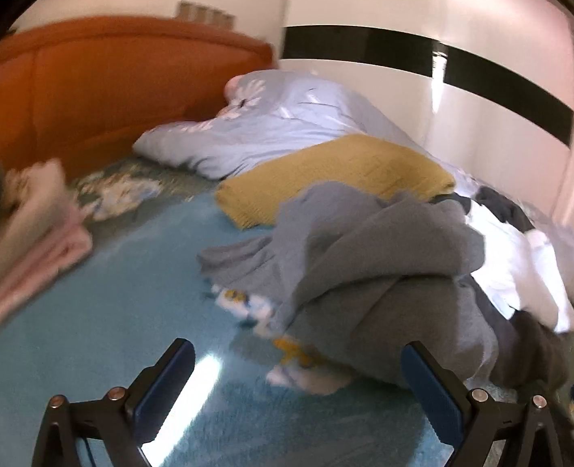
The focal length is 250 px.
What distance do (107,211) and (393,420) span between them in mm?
538

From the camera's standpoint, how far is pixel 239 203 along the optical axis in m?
0.35

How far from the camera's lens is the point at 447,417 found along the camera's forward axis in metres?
0.05

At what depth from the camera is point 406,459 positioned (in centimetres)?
9.6

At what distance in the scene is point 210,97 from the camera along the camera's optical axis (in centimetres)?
96.2

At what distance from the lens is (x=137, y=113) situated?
2.293ft

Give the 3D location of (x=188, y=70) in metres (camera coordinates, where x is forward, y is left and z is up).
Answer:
(0.816, 0.402, 0.686)

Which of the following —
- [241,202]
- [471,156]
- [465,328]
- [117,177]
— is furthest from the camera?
[471,156]

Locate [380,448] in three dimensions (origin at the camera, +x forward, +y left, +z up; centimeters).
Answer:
(10.8, -6.1, -13.6)

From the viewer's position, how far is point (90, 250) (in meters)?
0.27

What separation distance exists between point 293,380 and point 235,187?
0.28 m

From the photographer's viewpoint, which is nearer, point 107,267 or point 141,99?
point 107,267

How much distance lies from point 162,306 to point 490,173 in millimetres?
1691

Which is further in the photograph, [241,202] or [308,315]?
[241,202]

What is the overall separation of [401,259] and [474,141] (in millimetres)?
1547

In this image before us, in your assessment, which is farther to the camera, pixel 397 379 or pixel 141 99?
pixel 141 99

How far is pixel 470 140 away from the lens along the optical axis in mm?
1116

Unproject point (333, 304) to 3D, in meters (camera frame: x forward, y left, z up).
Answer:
(0.130, -0.026, -0.038)

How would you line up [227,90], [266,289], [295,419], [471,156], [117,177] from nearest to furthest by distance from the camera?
[295,419] → [266,289] → [117,177] → [227,90] → [471,156]

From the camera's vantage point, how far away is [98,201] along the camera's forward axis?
1.436ft

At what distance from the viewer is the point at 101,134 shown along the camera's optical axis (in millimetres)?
606

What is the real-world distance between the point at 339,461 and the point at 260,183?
333 mm

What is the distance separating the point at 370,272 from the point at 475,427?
0.298 ft
